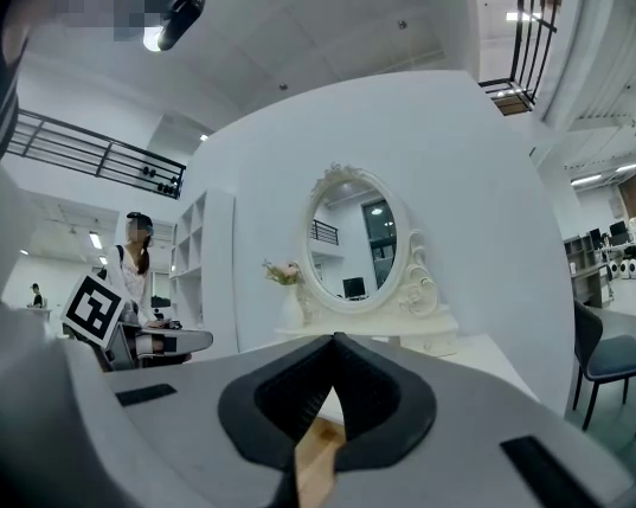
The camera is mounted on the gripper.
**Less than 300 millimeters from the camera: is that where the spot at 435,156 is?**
no

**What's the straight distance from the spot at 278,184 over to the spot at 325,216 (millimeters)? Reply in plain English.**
Roughly 464 millimeters.

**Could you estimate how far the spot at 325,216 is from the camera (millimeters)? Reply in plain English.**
Roughly 900 millimeters.

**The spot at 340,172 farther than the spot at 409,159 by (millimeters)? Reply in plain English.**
Estimated 124 millimeters.

